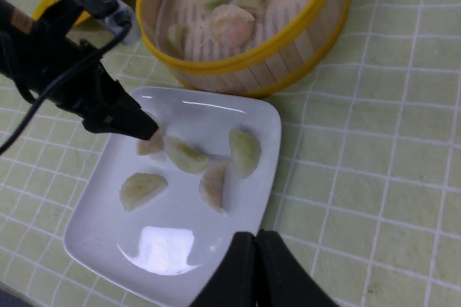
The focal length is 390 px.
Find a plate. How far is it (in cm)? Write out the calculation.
Location: (154, 248)
Edges: (131, 291), (226, 95)
Apparent size = √((226 - 131)² + (291 - 95)²) = 218 px
True size ≈ 24.0 cm
Distance from the camera = focal length · true size / apparent size = 390 · 24.0 / 218 = 42.9 cm
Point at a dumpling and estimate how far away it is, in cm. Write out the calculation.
Location: (144, 184)
Edges: (120, 201), (159, 175)
Apparent size = √((159 - 120)² + (201 - 175)²) = 47 px
True size ≈ 5.3 cm
Distance from the camera = focal length · true size / apparent size = 390 · 5.3 / 47 = 44.0 cm
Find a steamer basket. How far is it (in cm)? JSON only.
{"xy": [250, 73], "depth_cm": 41.2}
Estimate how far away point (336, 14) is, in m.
0.419
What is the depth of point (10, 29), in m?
0.299
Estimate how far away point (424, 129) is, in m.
0.362
